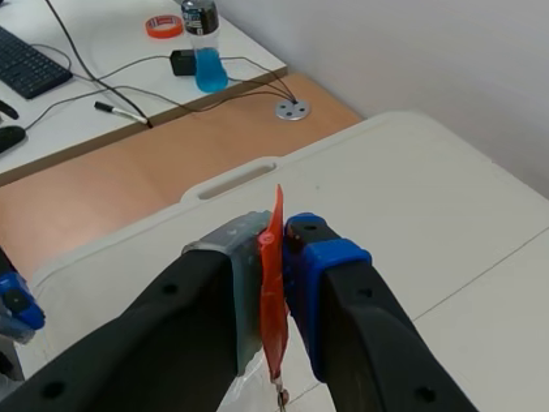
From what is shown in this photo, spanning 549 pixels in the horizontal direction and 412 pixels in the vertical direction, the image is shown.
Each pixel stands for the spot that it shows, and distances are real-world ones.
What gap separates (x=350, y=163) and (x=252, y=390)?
1.011 ft

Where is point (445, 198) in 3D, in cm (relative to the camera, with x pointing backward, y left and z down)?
(-58.0, -19.9, -0.9)

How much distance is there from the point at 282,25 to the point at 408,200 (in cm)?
72.1

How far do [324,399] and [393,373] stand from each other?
38.8cm

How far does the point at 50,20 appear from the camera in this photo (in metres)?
1.425

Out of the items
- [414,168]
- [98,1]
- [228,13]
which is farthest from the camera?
[98,1]

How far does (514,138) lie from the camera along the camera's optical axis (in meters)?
0.741

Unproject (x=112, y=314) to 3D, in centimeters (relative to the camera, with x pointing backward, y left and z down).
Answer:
(-50.4, 15.4, 10.5)

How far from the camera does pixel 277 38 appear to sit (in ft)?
3.962

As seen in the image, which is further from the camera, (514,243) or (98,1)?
(98,1)

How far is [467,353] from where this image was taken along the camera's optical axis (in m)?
0.445

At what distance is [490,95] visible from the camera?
745 millimetres

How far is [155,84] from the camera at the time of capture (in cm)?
117.2

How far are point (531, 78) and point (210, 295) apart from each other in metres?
0.709

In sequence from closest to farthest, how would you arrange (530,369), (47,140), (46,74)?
(530,369) < (47,140) < (46,74)

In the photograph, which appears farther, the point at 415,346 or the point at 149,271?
the point at 149,271

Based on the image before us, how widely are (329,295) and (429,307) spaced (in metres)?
0.421

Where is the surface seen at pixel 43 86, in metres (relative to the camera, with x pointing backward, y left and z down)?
(-1.177, 0.501, -0.260)

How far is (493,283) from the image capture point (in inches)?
19.48

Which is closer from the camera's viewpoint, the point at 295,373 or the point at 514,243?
the point at 295,373

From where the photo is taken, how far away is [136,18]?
55.25 inches

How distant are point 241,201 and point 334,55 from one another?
1.849ft

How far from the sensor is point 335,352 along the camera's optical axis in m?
0.092
